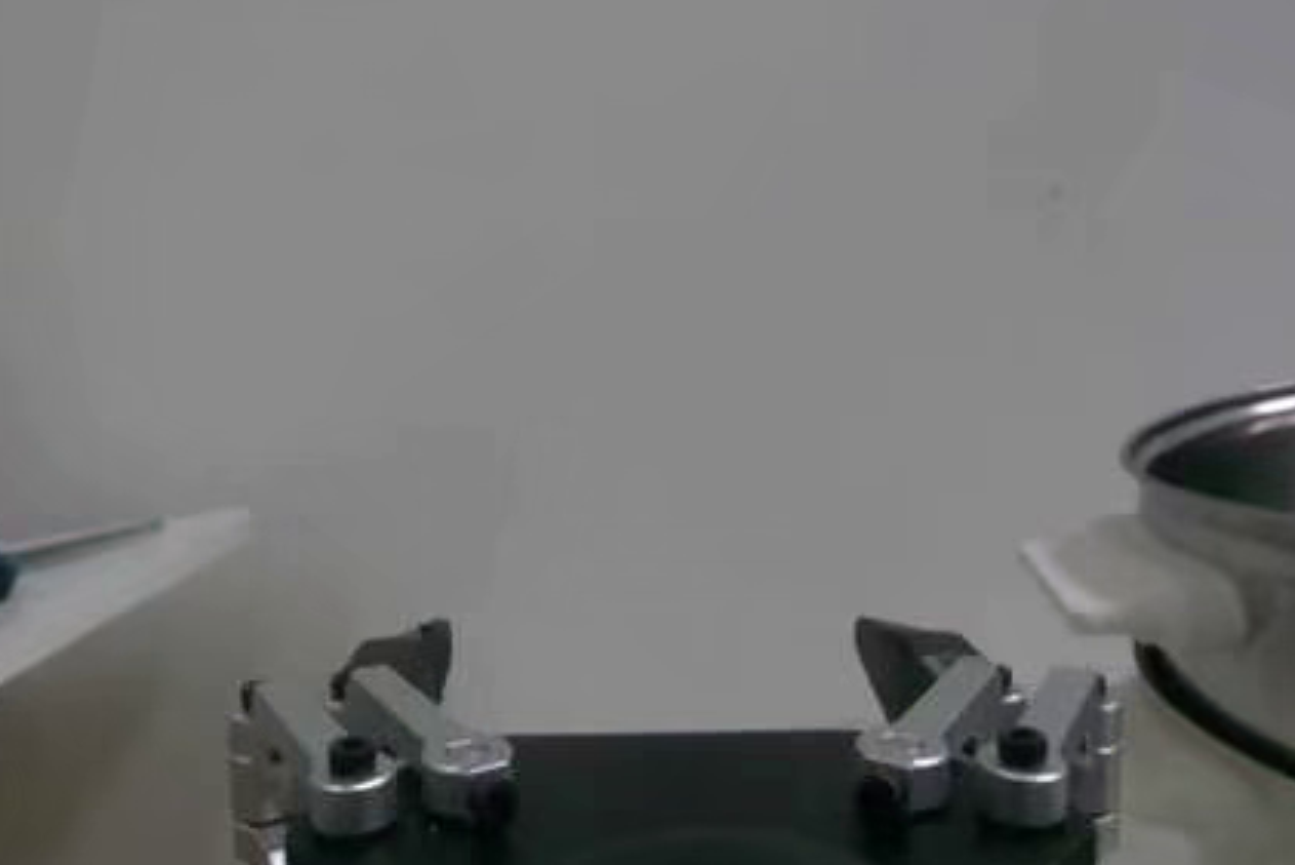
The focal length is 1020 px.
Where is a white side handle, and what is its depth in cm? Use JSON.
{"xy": [1130, 586], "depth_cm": 30.2}
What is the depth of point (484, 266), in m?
0.67
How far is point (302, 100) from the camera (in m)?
0.68
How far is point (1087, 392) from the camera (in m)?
0.62
